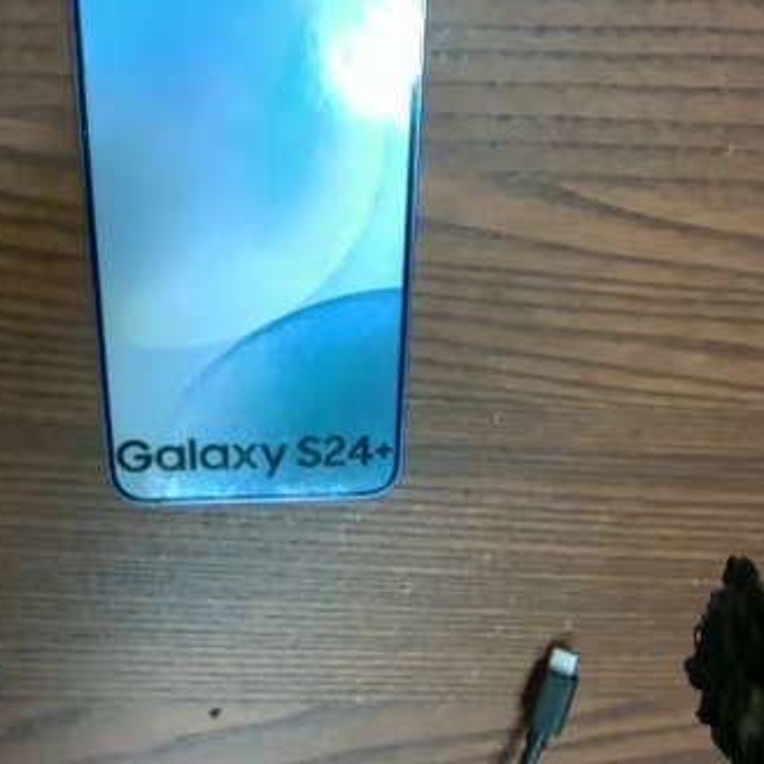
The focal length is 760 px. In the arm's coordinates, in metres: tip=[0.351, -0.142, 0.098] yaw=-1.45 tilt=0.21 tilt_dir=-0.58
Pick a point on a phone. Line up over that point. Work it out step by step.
Phone: at (245, 22)
Spot straight below the gripper: (299, 368)
Error right in the image ≈ -0.010 m
Error up in the image ≈ 0.080 m
Image right, in the arm's axes = (cos(yaw), sin(yaw)) = (cos(-1.45), sin(-1.45)) = (0.121, -0.993)
Image up, in the arm's axes = (-sin(yaw), cos(yaw)) = (0.993, 0.121)
Move = error right × image right + error up × image up = -0.010 × (0.121, -0.993) + 0.080 × (0.993, 0.121) = (0.078, 0.020) m
Target = tip + move = (0.351, -0.142) + (0.078, 0.020) = (0.429, -0.122) m
Length of the move = √(0.078² + 0.020²) = 0.081 m
Lined up to begin with (within 0.02 m)? 0.081 ≥ 0.02, so no
